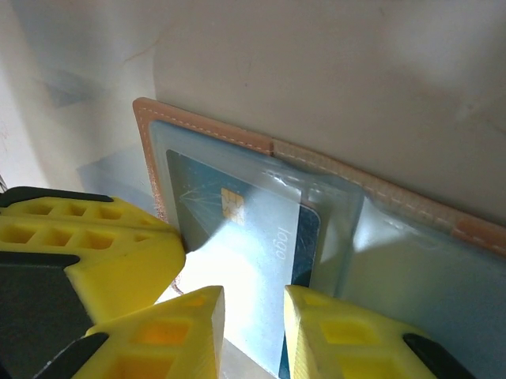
estimated depth of the blue credit card located at <250, 240> (inches)	4
